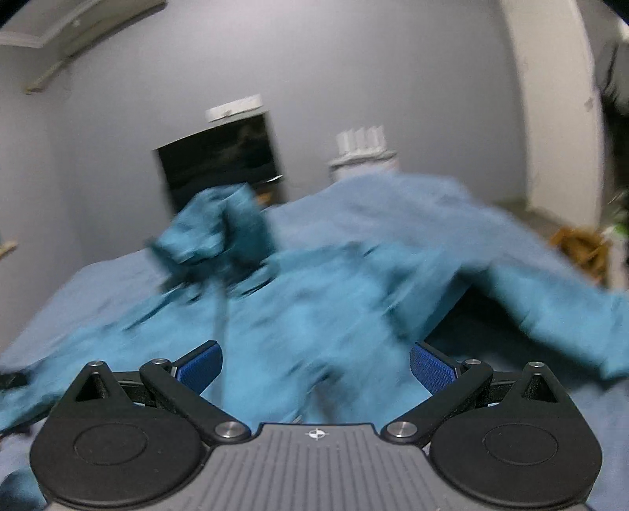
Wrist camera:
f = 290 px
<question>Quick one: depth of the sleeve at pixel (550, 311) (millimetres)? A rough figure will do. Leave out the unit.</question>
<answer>305</answer>
